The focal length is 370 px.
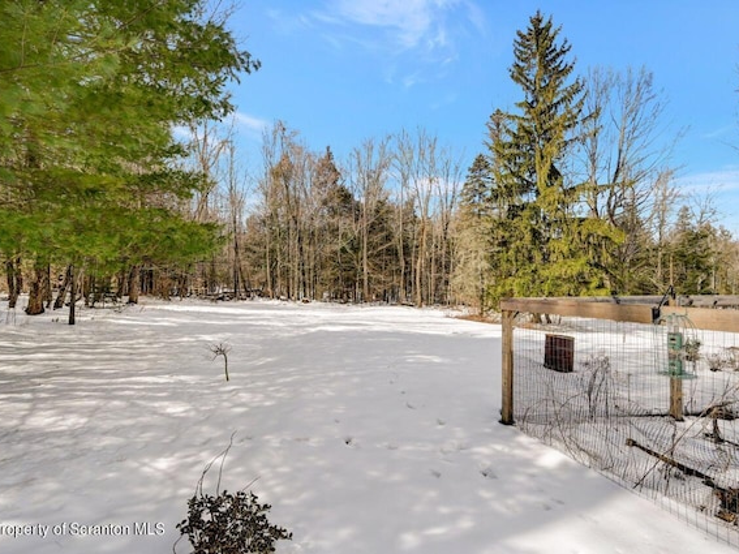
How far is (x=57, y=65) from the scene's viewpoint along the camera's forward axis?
2419 mm

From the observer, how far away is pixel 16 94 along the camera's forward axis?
7.54 feet

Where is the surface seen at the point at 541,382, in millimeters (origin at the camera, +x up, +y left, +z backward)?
(-1639, -2661, -5816)

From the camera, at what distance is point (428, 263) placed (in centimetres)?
3197

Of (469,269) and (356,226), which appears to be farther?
(356,226)

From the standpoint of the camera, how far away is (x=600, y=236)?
12943 millimetres

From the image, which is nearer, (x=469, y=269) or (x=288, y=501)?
(x=288, y=501)

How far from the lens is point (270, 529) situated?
6.79 feet

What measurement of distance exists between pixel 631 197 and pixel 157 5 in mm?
16176

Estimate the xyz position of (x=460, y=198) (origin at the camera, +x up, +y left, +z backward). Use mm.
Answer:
(5908, -6828, -27989)

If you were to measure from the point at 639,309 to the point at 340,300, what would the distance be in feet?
91.7

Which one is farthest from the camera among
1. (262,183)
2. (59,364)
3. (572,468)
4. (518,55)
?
(262,183)

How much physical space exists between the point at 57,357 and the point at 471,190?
22743mm

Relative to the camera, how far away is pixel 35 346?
6821 millimetres

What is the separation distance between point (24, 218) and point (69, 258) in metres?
1.61

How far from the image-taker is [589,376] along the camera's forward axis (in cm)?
642

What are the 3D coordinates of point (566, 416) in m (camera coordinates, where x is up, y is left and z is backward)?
(-1.67, -2.35, -4.50)

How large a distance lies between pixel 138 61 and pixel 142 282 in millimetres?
28305

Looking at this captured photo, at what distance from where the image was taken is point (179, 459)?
3126mm

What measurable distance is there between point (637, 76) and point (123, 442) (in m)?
18.4

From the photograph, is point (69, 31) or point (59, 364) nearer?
point (69, 31)

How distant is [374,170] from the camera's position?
2766 centimetres

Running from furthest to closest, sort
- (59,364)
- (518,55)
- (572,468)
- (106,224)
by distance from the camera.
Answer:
1. (518,55)
2. (59,364)
3. (106,224)
4. (572,468)
